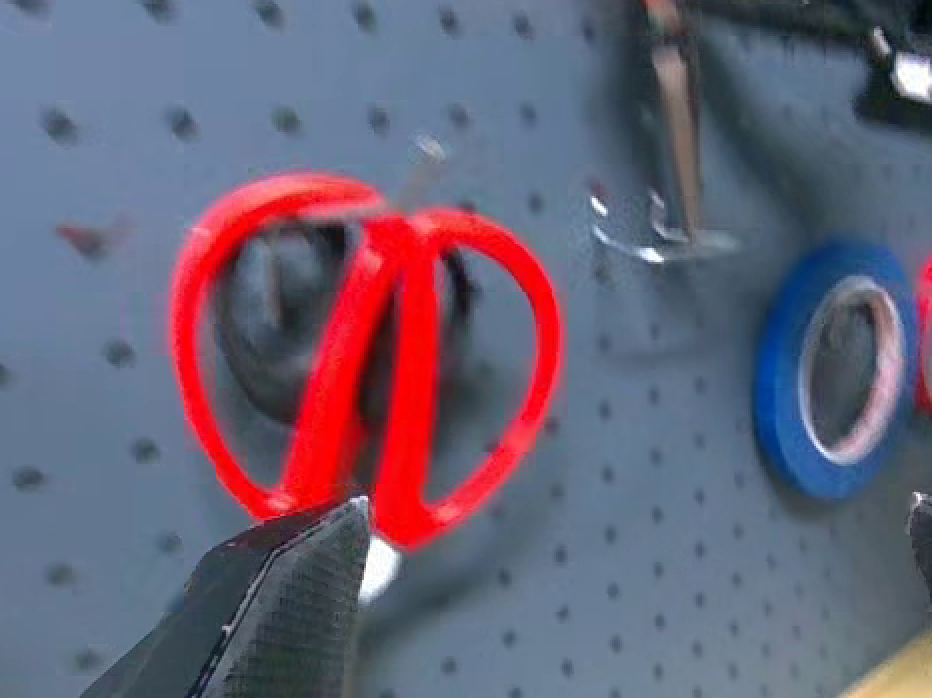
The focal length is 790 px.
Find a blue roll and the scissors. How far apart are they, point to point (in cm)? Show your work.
Blue roll: at (837, 263), depth: about 32.5 cm
Scissors: at (393, 263), depth: about 17.9 cm
Offset in the image plane: about 15.6 cm
Depth offset = 32.5 - 17.9 = 14.6 cm
Total distance = sqrt(offset in the image plane^2 + depth offset^2) = sqrt(15.6^2 + 14.6^2) = 21.4 cm
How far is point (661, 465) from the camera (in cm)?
30.4
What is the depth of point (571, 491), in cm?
27.9
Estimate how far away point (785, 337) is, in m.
0.32
